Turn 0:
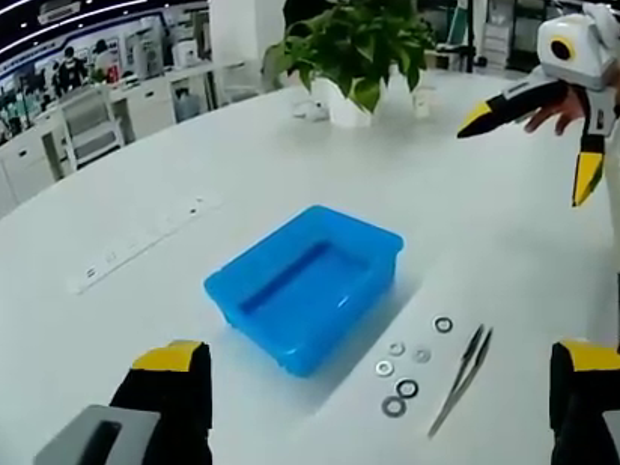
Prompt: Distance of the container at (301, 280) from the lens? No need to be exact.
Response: 35 centimeters.

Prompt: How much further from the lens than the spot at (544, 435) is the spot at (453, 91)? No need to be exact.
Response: 90 centimeters.

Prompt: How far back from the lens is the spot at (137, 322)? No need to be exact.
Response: 32 centimeters.

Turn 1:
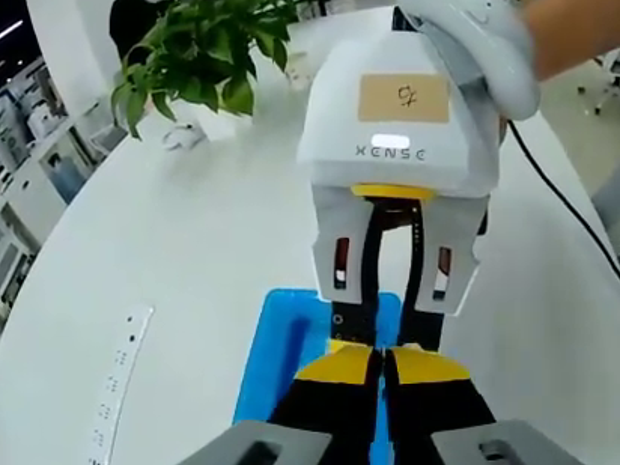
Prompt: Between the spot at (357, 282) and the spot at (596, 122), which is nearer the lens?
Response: The spot at (357, 282).

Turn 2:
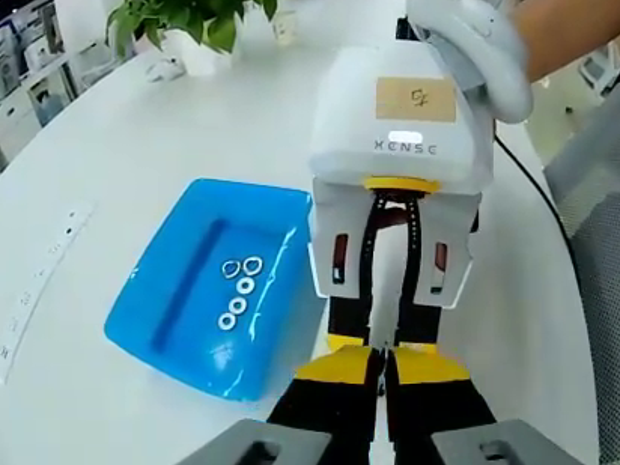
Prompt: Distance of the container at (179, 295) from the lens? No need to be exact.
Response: 27 centimeters.

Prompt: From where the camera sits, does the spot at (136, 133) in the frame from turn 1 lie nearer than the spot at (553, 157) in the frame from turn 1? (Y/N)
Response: N.

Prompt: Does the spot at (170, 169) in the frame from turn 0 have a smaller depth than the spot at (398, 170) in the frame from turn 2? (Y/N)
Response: N.

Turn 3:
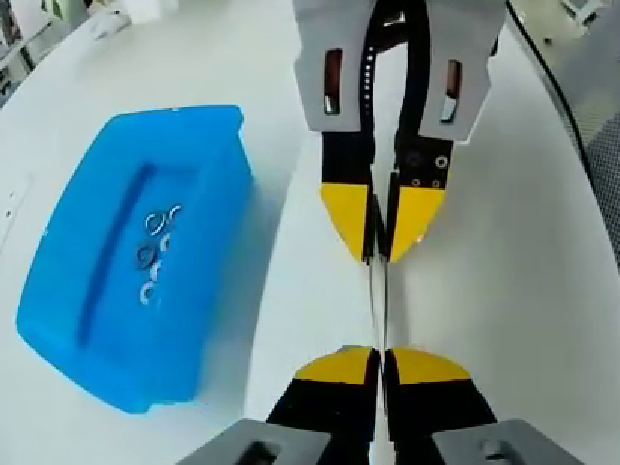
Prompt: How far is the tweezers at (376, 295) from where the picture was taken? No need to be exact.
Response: 16 centimeters.

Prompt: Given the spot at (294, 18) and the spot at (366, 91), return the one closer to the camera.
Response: The spot at (366, 91).

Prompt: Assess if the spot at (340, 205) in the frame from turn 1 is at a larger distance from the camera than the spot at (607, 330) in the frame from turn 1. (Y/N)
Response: N.

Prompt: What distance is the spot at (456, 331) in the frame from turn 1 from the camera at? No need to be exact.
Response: 26 centimeters.

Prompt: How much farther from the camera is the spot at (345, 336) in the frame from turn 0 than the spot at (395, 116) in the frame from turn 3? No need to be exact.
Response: 6 centimeters.

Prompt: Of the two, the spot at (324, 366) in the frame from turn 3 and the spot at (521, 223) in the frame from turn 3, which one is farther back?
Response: The spot at (521, 223) in the frame from turn 3.

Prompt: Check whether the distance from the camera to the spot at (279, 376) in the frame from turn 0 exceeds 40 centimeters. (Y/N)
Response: N.

